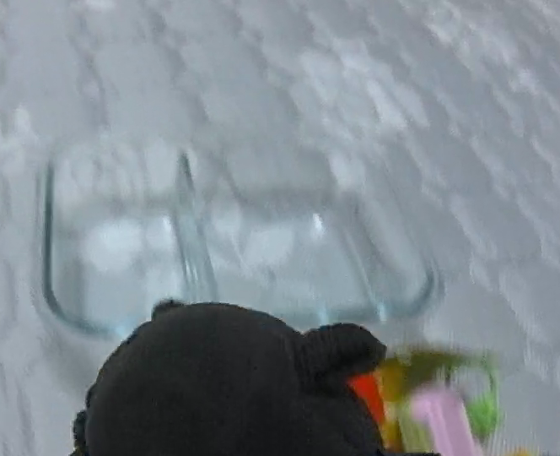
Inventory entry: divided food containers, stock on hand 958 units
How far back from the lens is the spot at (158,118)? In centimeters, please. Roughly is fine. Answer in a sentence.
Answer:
The distance from the camera to the spot at (158,118) comes out to 45 cm.
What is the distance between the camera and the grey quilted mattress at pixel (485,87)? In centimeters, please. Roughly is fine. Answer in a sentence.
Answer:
The distance from the camera to the grey quilted mattress at pixel (485,87) comes out to 60 cm.
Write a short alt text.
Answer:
Clear divided container on a quilted surface behind a black soft-looking object and colourful pieces.
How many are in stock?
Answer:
958 units
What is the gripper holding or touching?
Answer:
Can't tell; no gripper is clearly visible
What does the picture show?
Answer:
A clear divided container sits on a pale grey quilted surface, with a rounded black soft-looking object and some colourful pieces in front of it.
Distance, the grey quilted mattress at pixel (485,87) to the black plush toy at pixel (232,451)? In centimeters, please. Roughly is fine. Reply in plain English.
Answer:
Straight-line distance, the grey quilted mattress at pixel (485,87) to the black plush toy at pixel (232,451): 56 cm.
